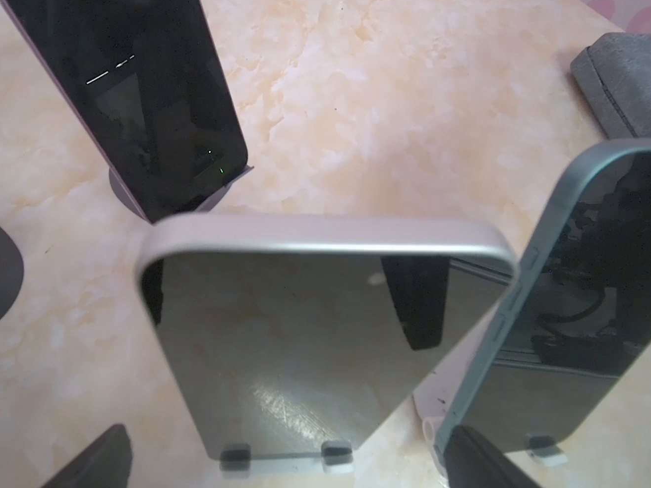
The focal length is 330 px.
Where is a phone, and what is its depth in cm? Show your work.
Location: (110, 18)
Edges: (64, 96), (201, 6)
Span in pixels = √((201 − 64)² + (96 − 6)²) = 164 px
Real span ≈ 7.0 cm
Depth = focal length × real span ÷ span in pixels = 330 × 7.0 ÷ 164 = 14.1 cm
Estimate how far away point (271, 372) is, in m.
0.09
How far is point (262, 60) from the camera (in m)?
0.28
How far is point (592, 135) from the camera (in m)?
0.29
